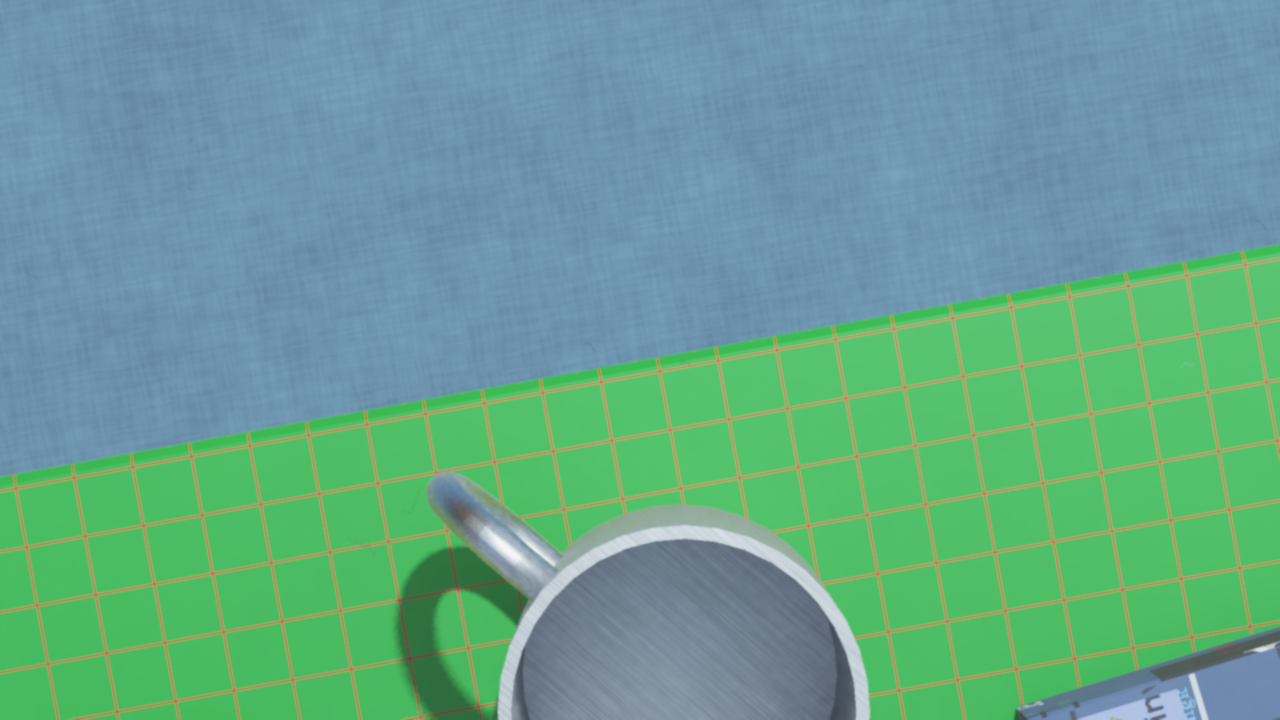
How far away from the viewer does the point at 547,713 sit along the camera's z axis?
120.0 centimetres

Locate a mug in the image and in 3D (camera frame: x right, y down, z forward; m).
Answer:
(661, 617), at (0.005, 0.065, 1.200)

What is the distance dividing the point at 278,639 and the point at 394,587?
32 millimetres

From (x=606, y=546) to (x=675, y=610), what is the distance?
11.3 centimetres

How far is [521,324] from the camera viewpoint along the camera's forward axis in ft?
6.962

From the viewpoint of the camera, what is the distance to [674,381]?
1.203 m

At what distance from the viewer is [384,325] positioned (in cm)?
212.2

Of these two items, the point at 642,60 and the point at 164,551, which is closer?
the point at 164,551

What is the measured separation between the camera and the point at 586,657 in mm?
1200

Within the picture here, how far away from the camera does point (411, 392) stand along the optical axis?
212.3 cm

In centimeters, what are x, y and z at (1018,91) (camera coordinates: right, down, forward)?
(16.9, -12.0, 212.1)

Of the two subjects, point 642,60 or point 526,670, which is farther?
point 642,60

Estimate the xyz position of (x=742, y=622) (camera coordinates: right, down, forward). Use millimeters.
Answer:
(26, 66, 1200)

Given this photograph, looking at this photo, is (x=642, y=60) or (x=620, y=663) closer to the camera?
(x=620, y=663)

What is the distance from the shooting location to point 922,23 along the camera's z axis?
83.48 inches

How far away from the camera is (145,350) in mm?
2122

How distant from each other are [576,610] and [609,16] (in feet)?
3.104

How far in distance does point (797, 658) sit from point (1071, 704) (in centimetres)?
7.3
